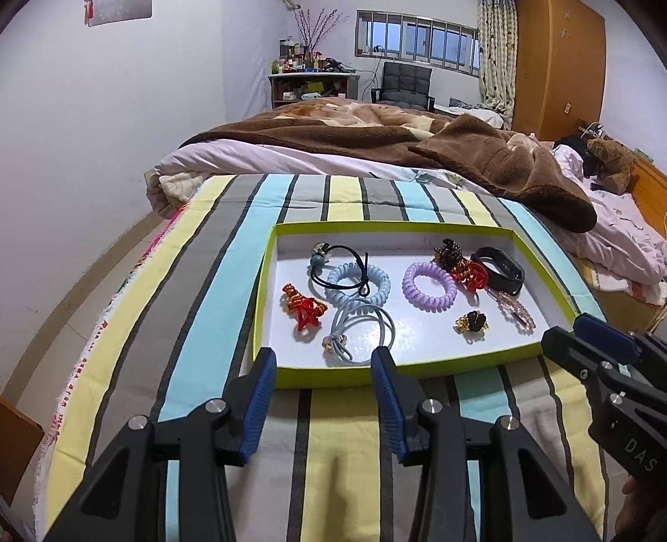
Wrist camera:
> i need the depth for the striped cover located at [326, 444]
Roughly 14.0 cm from the viewpoint.
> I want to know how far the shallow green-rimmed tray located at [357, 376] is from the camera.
It's about 15.6 cm away.
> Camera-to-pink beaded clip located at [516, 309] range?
Maybe 21.7 cm.
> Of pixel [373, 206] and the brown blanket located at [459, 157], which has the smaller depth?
Should be pixel [373, 206].
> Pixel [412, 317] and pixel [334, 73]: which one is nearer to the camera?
It looks like pixel [412, 317] is nearer.
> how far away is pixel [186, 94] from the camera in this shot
Estimated at 116.0 cm.
